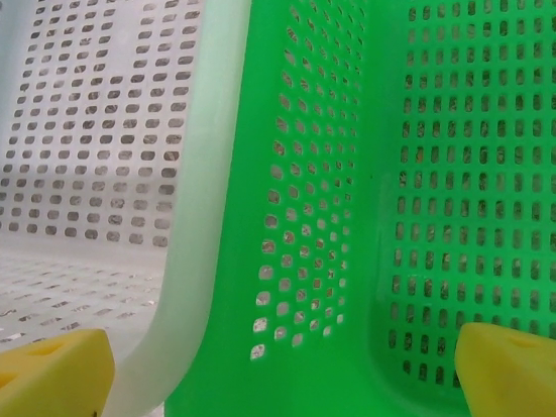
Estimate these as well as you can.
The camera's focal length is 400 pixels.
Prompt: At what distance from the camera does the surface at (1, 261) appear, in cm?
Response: Maybe 23.6 cm.

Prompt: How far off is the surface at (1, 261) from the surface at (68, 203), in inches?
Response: It comes to 2.1 in.

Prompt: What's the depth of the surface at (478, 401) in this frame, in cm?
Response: 8.7 cm, roughly.

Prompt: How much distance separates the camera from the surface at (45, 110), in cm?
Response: Its depth is about 25.5 cm.

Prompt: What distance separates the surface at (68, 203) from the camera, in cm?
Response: 23.7 cm, roughly.

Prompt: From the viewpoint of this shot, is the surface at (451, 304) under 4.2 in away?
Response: Nope

